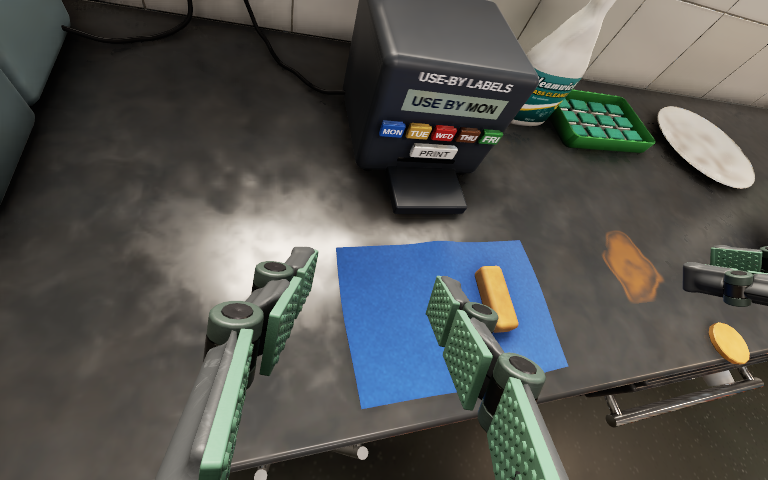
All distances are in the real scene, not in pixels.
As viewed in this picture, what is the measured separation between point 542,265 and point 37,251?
1.778 feet

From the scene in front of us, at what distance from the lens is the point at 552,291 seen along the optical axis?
43.2 centimetres

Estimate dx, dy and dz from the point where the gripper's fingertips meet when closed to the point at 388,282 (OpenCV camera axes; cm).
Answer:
(1.0, 1.8, 20.8)

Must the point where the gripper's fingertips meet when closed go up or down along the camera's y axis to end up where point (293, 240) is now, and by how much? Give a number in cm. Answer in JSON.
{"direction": "up", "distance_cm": 2.9}

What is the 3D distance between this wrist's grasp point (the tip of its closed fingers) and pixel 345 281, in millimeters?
199

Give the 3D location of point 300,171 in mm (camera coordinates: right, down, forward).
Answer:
(-104, -85, 420)

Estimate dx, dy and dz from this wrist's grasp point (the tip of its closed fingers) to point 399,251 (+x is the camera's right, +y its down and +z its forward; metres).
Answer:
(0.023, -0.015, 0.231)

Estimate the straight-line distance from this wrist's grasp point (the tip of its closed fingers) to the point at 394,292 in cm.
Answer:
20.6

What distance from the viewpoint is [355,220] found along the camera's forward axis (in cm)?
40.6

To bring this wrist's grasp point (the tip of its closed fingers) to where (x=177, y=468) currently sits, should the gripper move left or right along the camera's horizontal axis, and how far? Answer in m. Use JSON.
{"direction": "left", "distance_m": 0.033}

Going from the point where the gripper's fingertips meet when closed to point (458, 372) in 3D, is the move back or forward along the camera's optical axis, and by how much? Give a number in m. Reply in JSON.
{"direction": "back", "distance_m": 0.035}

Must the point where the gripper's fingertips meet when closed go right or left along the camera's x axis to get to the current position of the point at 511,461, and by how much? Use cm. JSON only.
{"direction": "right", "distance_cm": 3.9}

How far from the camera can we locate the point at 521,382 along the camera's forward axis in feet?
0.353

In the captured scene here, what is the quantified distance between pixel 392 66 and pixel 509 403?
0.302 metres

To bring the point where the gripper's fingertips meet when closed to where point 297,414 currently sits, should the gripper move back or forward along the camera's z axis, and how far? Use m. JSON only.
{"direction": "forward", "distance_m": 0.124}

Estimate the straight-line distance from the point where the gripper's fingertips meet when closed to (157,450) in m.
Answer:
0.230

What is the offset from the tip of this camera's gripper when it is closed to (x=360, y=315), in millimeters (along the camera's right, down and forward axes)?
(-20, 49, 181)

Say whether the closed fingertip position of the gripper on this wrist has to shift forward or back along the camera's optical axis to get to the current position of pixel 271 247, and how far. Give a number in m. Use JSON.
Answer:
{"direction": "forward", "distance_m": 0.193}

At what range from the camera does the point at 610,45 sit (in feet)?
2.242

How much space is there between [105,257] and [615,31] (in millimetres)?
895
